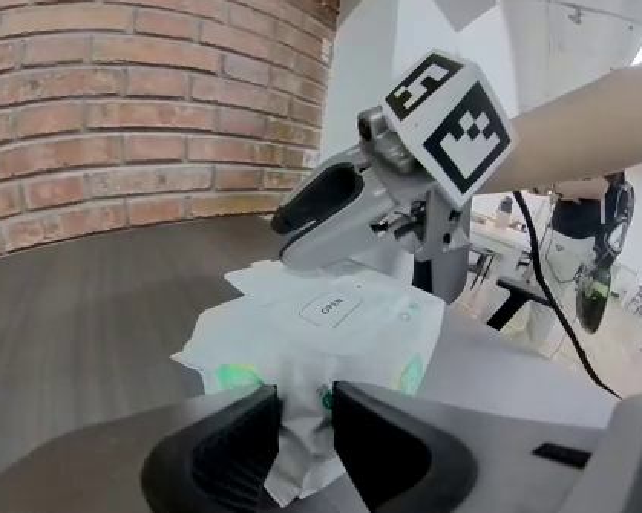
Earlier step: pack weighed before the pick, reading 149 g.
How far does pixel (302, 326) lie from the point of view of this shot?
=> 0.131 m
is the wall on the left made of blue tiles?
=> No, reddish bricks.
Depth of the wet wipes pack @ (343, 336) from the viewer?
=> 0.129 m
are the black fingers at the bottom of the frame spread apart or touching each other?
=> Spread apart, with a gap.
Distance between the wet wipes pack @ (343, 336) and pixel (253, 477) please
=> 0.084 m
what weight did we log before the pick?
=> 149 g
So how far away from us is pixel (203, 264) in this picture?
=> 0.285 m
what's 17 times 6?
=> 17 times 6 is 102.
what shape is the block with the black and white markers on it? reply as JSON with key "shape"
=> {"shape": "cube"}
